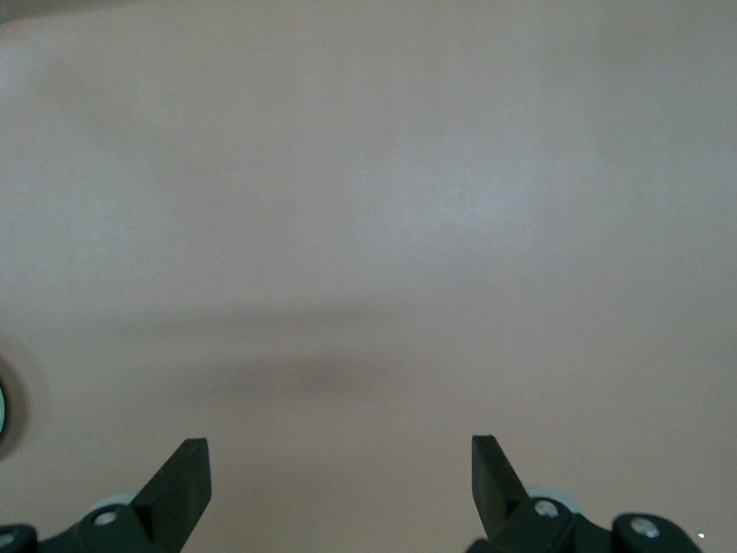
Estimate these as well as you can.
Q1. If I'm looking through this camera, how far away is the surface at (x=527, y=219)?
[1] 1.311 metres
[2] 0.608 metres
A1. 2

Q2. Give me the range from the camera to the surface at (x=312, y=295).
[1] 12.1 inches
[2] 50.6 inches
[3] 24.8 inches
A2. 3

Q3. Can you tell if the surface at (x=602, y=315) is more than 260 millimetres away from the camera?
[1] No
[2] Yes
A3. 2

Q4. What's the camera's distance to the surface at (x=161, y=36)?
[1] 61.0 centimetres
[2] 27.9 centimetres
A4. 1

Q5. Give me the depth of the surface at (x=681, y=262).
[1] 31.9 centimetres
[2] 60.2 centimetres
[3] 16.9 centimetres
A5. 2

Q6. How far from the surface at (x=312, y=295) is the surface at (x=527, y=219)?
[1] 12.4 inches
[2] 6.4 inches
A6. 1

